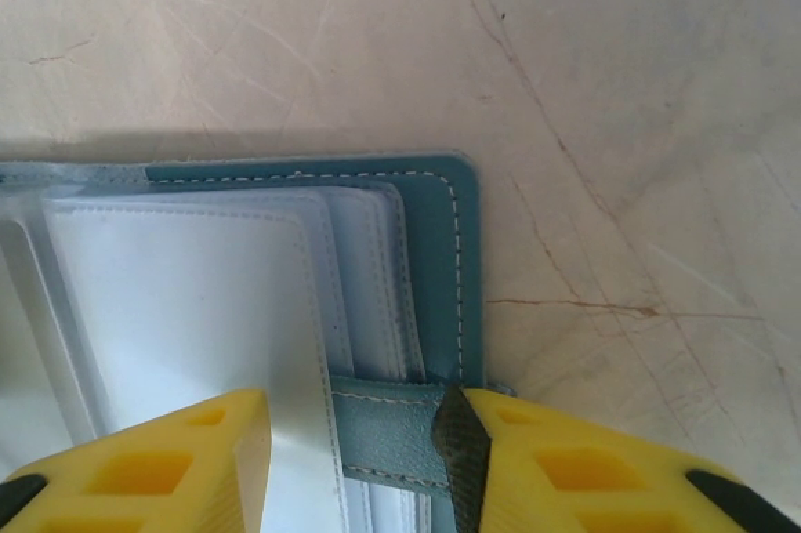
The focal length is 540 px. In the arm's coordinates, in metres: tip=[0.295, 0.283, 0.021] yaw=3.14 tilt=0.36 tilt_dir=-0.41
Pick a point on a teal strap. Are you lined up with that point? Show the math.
Teal strap: at (387, 431)
Where the gripper would land: (366, 405)
Gap right in the image ≈ 0.003 m
Gap up in the image ≈ -0.005 m
Image right, in the arm's axes = (cos(yaw), sin(yaw)) = (cos(3.14), sin(3.14)) = (-1.000, 0.002)
Image up, in the arm's axes = (-sin(yaw), cos(yaw)) = (-0.002, -1.000)
Move = gap right × image right + gap up × image up = 0.003 × (-1.000, 0.002) + (-0.005) × (-0.002, -1.000) = (-0.003, 0.005) m
Goal = tip + move = (0.295, 0.283) + (-0.003, 0.005) = (0.292, 0.288) m
Length of the move = √((-0.003)² + 0.005²) = 0.006 m
Lined up (within 0.02 m)? 0.006 < 0.02, so yes
